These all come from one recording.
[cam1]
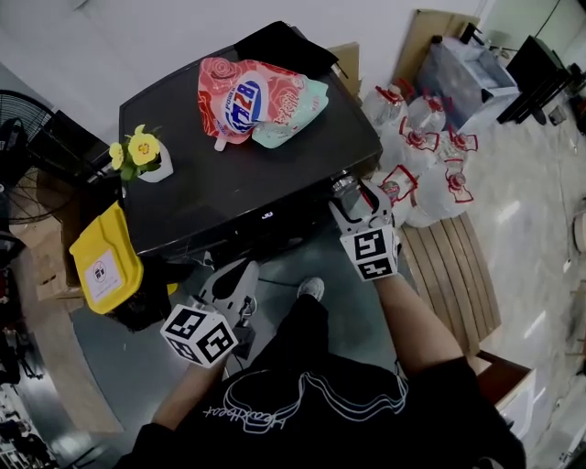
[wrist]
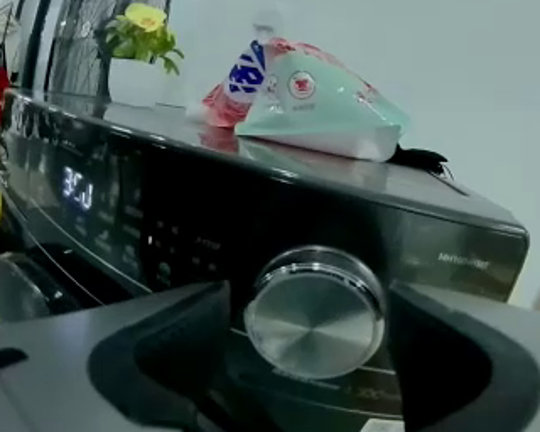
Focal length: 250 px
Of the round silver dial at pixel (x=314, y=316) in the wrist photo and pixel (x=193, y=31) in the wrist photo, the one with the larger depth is pixel (x=193, y=31) in the wrist photo.
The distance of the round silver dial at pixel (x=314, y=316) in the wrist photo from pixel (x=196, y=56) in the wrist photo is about 114.1 centimeters.
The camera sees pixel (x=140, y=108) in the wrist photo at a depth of 33.1 centimeters.
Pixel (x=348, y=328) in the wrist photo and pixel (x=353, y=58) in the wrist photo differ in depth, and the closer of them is pixel (x=348, y=328) in the wrist photo.
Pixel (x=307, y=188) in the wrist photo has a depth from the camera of 11.9 centimeters.
